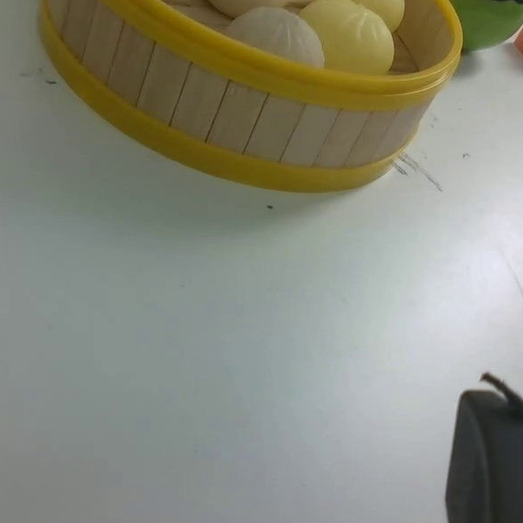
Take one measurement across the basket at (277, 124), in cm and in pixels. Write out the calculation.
Physical size ≈ 20.9 cm
Edge pixels: (49, 55), (458, 55)
Apparent size = 458 - 49 = 409 px
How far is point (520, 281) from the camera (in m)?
0.41
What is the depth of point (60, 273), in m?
0.31
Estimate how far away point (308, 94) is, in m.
0.35
